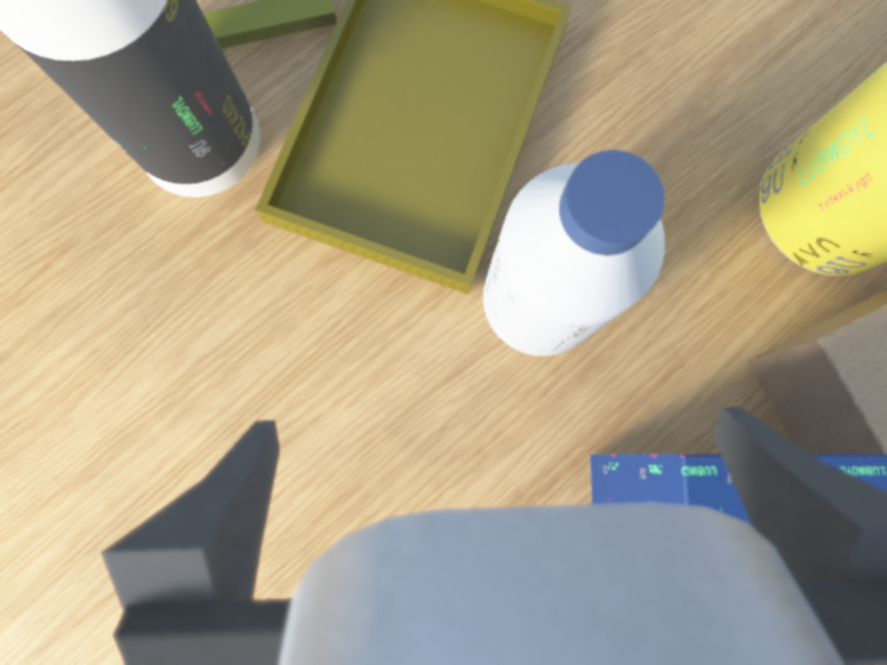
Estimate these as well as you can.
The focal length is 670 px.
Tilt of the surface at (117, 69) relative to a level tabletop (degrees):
90
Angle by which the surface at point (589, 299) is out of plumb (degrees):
31
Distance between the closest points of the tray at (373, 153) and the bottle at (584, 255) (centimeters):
0.6
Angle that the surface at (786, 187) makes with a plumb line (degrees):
0
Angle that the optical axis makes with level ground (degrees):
80
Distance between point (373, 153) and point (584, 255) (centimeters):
16.3
